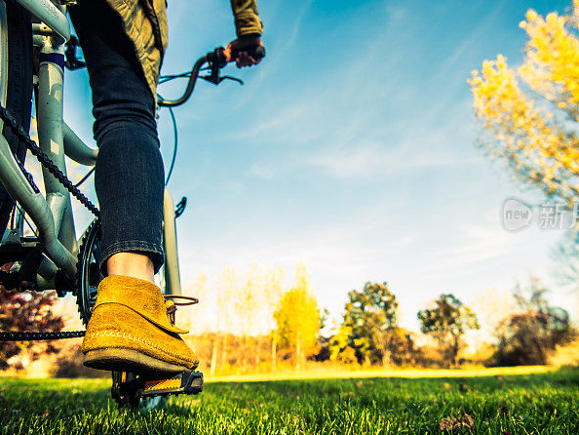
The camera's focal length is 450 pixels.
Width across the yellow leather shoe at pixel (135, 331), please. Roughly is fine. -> 118 mm.
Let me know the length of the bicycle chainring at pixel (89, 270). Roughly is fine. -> 188 mm.
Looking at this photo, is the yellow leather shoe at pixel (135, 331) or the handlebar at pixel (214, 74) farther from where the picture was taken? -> The handlebar.
